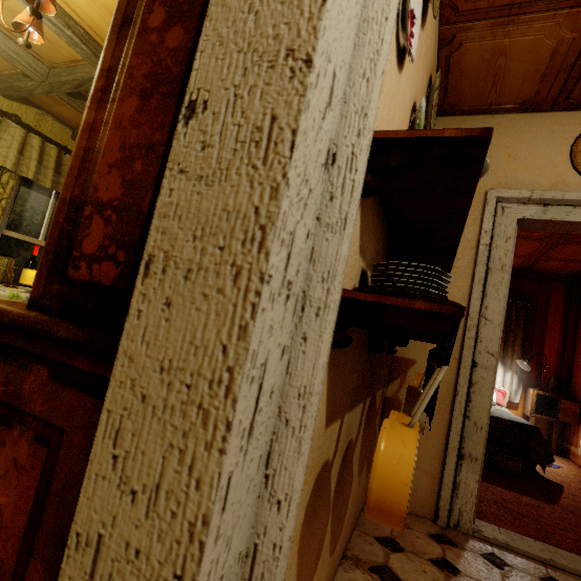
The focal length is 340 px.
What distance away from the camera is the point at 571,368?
17.6 feet

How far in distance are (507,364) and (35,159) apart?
7329mm

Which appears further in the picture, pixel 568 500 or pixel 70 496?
pixel 568 500

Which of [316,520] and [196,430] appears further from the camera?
[316,520]

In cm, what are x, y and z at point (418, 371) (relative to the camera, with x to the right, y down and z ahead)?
(92, 58, 236)

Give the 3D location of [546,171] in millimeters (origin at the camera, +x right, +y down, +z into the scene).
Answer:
(1783, -824, 2301)

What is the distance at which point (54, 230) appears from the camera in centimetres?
79

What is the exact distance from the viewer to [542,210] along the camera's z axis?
7.42ft

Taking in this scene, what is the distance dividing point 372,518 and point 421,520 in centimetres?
183

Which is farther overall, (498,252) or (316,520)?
(498,252)

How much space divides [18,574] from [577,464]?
21.0 feet

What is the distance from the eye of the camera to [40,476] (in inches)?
25.5

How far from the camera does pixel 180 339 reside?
487 millimetres

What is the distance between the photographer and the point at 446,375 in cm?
229

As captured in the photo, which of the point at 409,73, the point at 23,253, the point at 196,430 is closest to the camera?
the point at 196,430

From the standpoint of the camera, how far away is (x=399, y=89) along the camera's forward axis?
3.79ft

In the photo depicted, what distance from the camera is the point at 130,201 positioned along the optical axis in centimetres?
71

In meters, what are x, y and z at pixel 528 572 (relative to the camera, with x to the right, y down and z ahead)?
(1.31, 1.56, 1.80)

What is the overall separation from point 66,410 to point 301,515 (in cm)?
59

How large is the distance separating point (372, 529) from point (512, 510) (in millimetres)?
1489

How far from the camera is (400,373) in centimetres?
241

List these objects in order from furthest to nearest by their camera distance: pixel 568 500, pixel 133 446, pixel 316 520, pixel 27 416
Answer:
pixel 568 500 → pixel 316 520 → pixel 27 416 → pixel 133 446

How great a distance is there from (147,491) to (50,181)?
15.2ft
